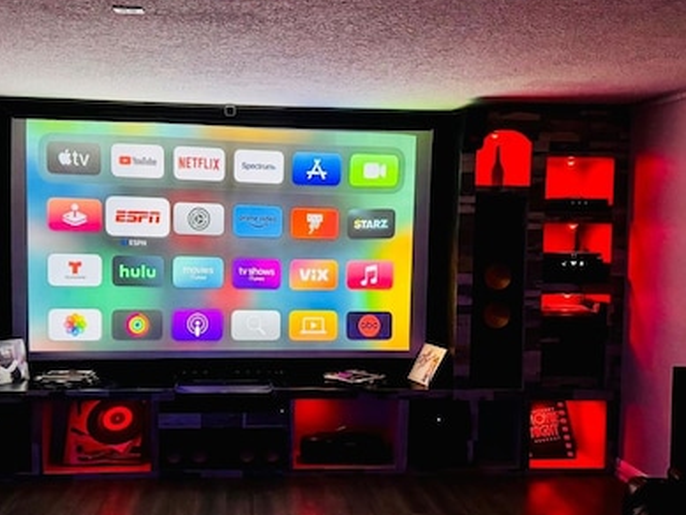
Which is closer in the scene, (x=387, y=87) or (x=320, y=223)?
(x=387, y=87)

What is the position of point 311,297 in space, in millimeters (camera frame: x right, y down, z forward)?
(-233, 288, 5204)

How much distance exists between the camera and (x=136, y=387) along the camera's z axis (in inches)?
188

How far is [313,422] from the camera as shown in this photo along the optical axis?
17.3ft

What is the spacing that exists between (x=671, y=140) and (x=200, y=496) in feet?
12.2

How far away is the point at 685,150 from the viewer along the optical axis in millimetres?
4566

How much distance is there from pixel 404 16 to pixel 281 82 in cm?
149

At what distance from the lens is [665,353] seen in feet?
15.5

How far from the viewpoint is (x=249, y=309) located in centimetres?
512

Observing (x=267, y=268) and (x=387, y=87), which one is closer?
(x=387, y=87)

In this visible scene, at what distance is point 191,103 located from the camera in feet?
16.2

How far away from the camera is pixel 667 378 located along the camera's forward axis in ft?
15.5

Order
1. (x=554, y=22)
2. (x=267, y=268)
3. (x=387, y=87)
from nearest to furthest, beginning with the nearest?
(x=554, y=22) < (x=387, y=87) < (x=267, y=268)

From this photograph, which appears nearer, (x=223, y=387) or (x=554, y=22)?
(x=554, y=22)

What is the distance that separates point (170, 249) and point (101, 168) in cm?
73

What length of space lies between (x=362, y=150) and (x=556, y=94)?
1.36 m

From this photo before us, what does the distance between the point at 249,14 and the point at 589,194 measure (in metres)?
3.31

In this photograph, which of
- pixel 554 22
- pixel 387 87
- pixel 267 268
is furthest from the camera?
pixel 267 268

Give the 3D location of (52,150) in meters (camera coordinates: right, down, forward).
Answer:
(-2.01, -0.74, 4.86)

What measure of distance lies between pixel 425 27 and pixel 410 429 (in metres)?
2.92

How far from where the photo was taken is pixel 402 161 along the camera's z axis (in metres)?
5.29

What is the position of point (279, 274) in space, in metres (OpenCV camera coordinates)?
(-0.46, 0.12, 5.16)

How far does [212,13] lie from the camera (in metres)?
2.80
